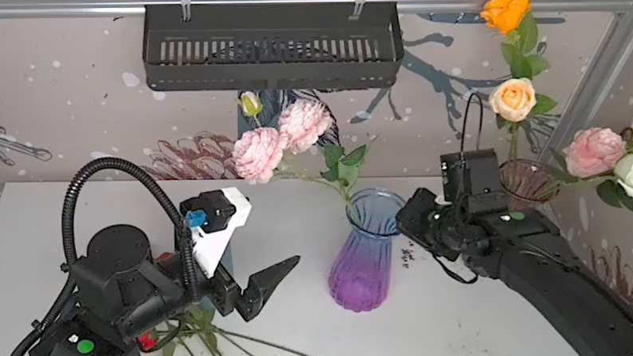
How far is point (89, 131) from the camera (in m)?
1.197
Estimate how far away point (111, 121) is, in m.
1.165
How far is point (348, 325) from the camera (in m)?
1.027
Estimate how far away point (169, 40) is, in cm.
97.7
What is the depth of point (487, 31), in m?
0.933
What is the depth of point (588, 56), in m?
1.074
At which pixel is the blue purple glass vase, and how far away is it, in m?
(360, 275), 1.095 m
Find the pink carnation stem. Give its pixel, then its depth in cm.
(596, 151), 82.9 cm
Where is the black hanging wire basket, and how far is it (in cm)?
(224, 51), 109.7 cm
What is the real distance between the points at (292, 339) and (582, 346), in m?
0.484
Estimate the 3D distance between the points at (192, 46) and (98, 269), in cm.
58.1
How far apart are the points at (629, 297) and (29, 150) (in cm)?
117.9
